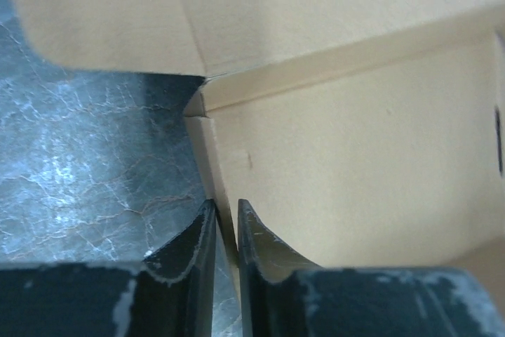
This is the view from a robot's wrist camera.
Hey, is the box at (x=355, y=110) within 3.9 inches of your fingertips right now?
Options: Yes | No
No

